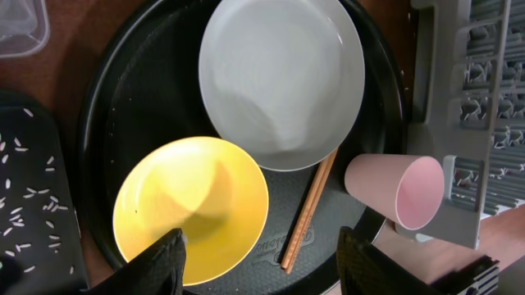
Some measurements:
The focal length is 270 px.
**Question:** Tell me: which way should the gripper move sideways to avoid the large round black tray at (143, 111), left or right?
**Answer:** Right.

**Question:** If the small yellow bowl at (194, 188) were picked up and set down at the pink cup at (394, 181), which way would it have moved across the image: left or right?
**Answer:** Right.

**Question:** With respect to the picture, does the large round black tray at (143, 111) head down or up to reach the pink cup at (394, 181)?
**Answer:** Down.

**Question:** Which vertical direction in the frame gets the small yellow bowl at (194, 188) over to the large round black tray at (143, 111)?
**Answer:** Up.

